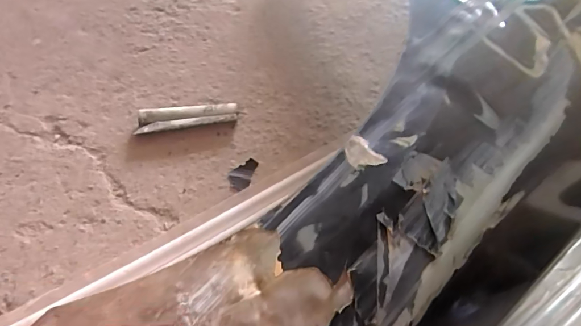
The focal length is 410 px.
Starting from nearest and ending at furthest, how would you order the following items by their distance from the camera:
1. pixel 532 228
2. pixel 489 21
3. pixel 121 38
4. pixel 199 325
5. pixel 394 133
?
pixel 199 325 → pixel 394 133 → pixel 489 21 → pixel 532 228 → pixel 121 38

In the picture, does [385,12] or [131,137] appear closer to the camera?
[131,137]

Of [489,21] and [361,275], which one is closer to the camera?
[361,275]

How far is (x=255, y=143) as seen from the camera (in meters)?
0.570

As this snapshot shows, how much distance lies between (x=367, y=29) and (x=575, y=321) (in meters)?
0.517

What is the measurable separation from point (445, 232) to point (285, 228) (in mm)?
133

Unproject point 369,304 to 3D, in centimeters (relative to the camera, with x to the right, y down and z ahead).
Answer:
(6.0, 10.7, 30.7)

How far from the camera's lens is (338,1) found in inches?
29.68

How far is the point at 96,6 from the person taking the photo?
71.6 cm

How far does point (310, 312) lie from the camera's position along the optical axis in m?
0.299

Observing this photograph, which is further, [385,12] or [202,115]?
[385,12]

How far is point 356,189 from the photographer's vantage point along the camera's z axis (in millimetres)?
348

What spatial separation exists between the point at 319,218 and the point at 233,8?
541 millimetres

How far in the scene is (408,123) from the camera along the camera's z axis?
1.280ft

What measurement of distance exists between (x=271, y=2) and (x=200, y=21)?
0.139m

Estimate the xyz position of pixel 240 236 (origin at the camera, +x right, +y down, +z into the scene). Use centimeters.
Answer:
(-4.1, 6.0, 33.4)

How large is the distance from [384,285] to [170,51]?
0.526m

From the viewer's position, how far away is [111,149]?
0.553 m

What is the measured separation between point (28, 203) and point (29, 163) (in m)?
0.062

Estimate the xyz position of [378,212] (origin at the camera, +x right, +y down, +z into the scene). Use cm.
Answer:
(7.3, 4.1, 33.8)

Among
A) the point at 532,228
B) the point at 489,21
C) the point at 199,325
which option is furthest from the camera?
the point at 532,228

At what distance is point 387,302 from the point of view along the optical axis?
312 millimetres

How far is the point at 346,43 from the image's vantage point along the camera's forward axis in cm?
68.7
